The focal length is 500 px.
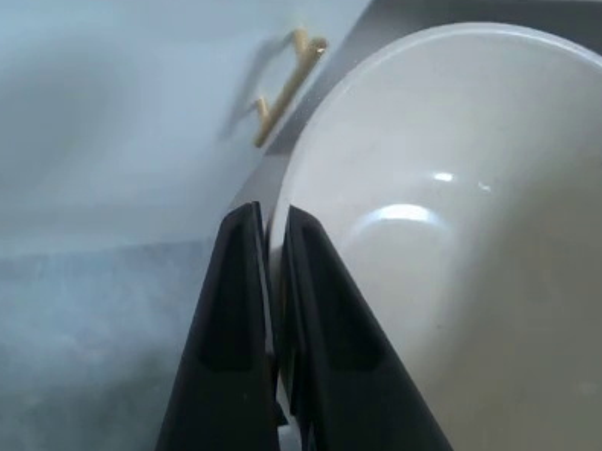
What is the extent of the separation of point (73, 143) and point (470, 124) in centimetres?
33.9

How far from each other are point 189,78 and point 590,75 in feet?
0.848

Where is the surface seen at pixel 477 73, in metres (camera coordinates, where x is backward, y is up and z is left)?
(-0.147, 0.042, -0.048)

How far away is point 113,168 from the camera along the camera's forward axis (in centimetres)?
46.9

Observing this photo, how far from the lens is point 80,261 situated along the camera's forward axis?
2.848ft

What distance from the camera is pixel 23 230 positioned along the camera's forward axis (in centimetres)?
60.6

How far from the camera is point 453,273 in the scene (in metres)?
0.180

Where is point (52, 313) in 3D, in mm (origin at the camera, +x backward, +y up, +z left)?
(-826, -155, 441)

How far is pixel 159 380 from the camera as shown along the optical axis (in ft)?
2.856

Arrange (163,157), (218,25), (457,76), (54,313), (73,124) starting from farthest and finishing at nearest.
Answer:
(54,313) > (163,157) > (73,124) > (218,25) > (457,76)

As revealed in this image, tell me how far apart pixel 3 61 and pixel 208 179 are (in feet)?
0.995

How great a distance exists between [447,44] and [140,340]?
0.849 meters

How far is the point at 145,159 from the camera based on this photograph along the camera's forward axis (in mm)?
467

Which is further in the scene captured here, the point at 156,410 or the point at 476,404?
the point at 156,410

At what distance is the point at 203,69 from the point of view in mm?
337

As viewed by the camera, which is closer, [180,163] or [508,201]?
[508,201]

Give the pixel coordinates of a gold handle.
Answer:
(287, 93)

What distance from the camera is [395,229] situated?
17.4 centimetres
